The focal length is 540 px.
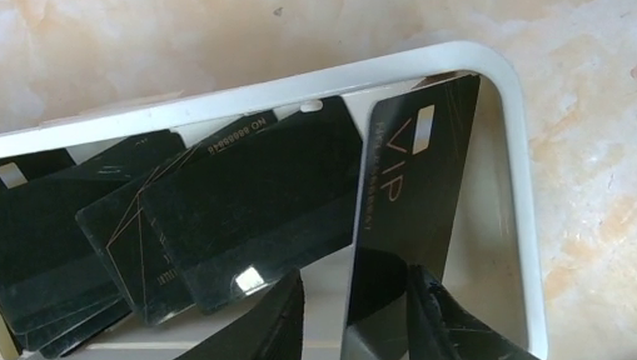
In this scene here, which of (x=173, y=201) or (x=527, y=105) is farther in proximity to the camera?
(x=173, y=201)

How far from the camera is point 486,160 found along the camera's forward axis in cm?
19.4

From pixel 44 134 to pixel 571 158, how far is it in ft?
0.584

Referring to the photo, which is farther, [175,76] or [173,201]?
[175,76]

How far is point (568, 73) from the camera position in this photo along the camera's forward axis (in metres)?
0.180

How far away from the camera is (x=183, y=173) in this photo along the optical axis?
0.692 feet

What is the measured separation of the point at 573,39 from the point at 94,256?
193 millimetres

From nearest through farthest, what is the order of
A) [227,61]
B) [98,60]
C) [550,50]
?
[550,50]
[227,61]
[98,60]

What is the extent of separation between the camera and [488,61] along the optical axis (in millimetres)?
129

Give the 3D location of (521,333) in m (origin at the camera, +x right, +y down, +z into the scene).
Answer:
(0.057, 0.043, 0.146)

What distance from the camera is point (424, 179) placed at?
0.138m

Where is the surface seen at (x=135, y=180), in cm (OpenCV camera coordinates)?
(-7.1, 0.1, 21.7)

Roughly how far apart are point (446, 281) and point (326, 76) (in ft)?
0.349

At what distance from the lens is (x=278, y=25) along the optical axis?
212mm

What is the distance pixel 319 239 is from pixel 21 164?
13.4 cm

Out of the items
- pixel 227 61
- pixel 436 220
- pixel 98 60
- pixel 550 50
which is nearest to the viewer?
pixel 436 220

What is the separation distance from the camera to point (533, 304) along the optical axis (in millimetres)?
139

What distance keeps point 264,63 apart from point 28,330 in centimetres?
13.6

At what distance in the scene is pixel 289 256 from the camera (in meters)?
0.208

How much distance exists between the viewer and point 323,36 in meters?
0.207

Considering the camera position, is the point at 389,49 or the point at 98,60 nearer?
the point at 389,49

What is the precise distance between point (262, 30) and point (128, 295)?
0.381 ft

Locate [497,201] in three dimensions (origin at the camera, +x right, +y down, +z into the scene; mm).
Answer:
(67, 8, 197)
